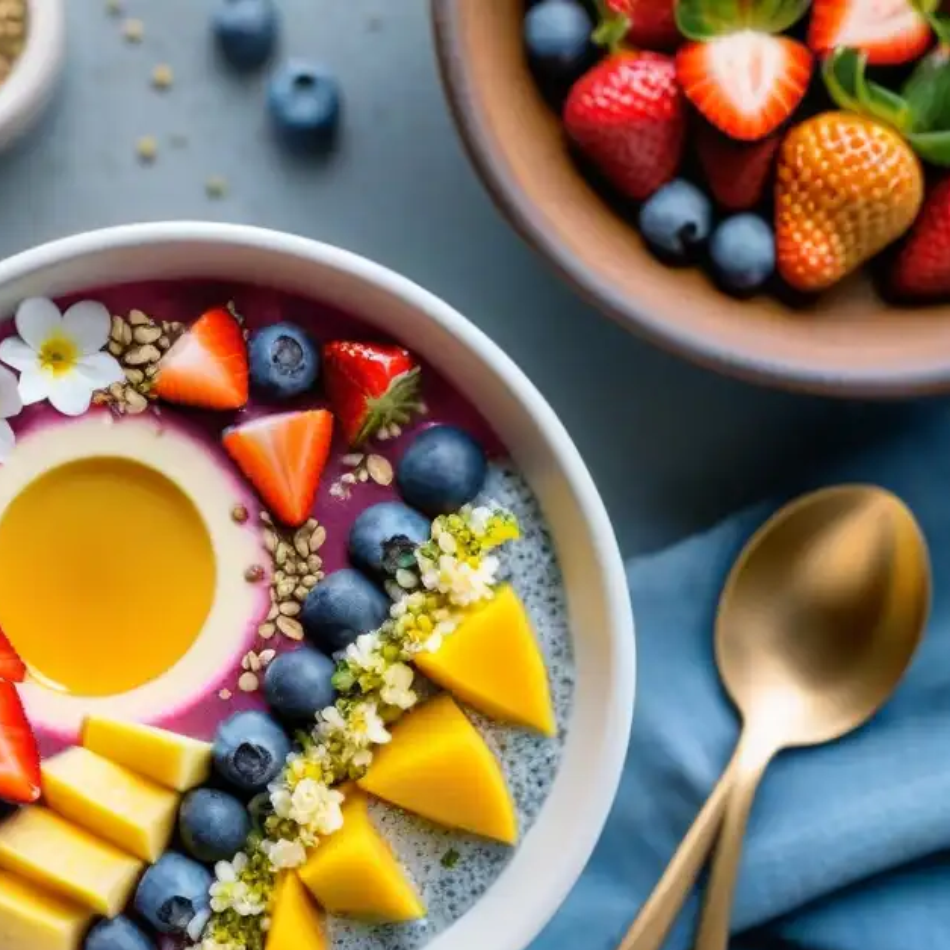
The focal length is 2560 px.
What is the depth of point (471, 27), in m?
0.461
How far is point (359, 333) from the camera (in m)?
0.462
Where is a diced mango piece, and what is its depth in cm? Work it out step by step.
Pixel: (442, 772)
Opposite edges: (391, 731), (518, 829)
Size in the image = √((518 - 391)² + (829 - 731)²) = 160 px
Real size ≈ 2.8 cm
Distance = focal length · real size / size in the image = 2560 · 2.8 / 160 = 44.8 cm
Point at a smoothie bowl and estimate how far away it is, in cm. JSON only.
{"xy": [183, 663], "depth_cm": 46.8}
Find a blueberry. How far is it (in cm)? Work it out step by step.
Pixel: (440, 469)
Opposite edges: (406, 502), (474, 439)
Size in the image = √((474 - 406)² + (502 - 439)²) = 93 px
Real size ≈ 1.6 cm
Distance = focal length · real size / size in the image = 2560 · 1.6 / 93 = 44.0 cm
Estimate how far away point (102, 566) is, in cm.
47.5
